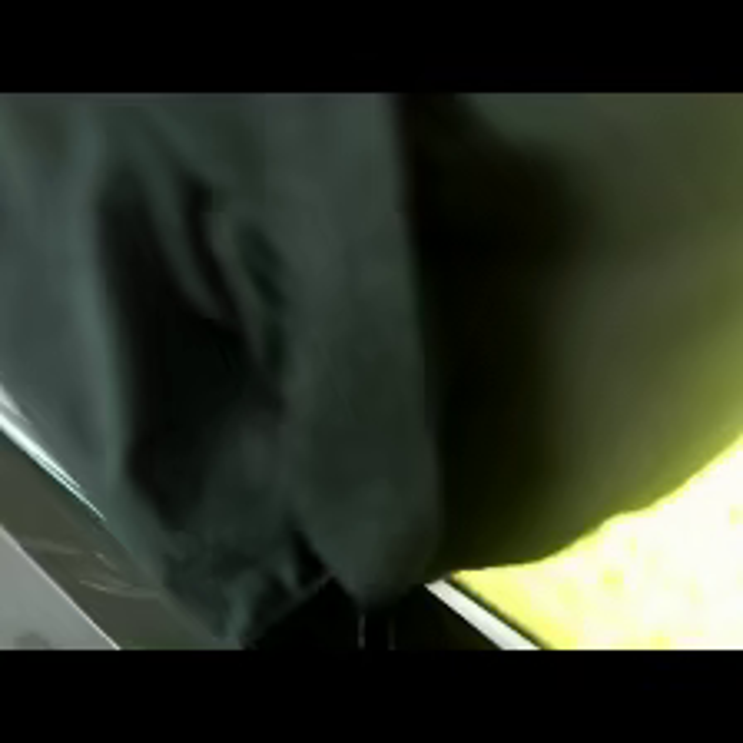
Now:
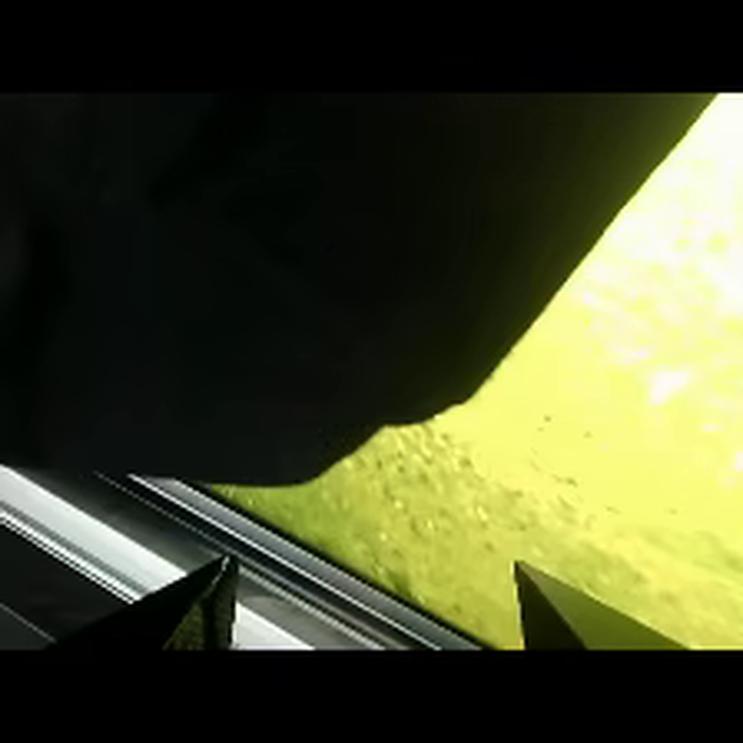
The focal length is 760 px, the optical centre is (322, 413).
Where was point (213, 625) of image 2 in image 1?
on the gripper
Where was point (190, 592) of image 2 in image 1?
on the gripper
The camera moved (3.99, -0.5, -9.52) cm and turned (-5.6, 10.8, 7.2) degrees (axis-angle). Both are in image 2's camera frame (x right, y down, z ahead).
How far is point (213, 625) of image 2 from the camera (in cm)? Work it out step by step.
In image 1: it moves with the camera, so can't triangulate
Estimated depth ~ 17.5 cm
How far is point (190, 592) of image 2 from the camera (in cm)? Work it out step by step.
In image 1: it moves with the camera, so can't triangulate
Estimated depth ~ 16.6 cm
